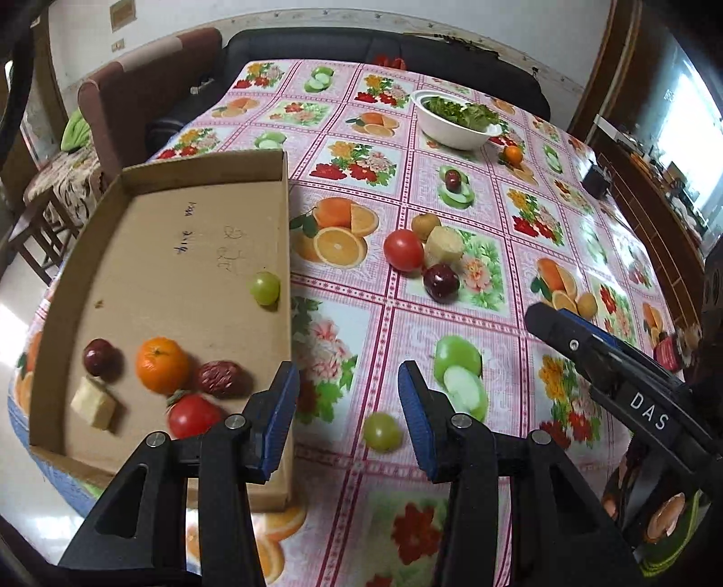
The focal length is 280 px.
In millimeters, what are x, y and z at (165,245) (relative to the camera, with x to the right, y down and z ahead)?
(-169, -47, 215)

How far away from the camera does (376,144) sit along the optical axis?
33.8cm

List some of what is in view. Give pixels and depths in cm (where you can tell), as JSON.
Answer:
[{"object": "green grape", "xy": [381, 431], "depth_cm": 14.7}, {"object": "dark plum", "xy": [98, 356]}, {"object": "brown fruit", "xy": [425, 225], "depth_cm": 23.7}, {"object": "pale cube", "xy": [93, 402]}, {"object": "cardboard tray", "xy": [180, 253], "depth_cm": 21.2}, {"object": "pale chunk", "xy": [444, 244], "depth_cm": 21.3}]

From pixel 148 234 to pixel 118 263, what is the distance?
1.71 inches

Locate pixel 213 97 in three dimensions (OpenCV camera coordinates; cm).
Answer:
(-68.9, -102.5, 103.9)

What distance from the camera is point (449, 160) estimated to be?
0.338 metres

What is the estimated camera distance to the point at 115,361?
153 mm

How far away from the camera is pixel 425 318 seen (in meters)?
0.211

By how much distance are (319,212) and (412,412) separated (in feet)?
0.704

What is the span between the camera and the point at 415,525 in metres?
0.126

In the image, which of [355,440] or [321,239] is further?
[321,239]

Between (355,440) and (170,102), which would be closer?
(355,440)

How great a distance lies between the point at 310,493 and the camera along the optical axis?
0.136m

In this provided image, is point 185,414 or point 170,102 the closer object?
point 185,414

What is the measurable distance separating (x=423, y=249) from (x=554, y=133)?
23.15 inches

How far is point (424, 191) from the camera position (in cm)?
29.6

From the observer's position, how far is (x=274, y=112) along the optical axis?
0.374 m

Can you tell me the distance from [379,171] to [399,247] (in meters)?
0.142
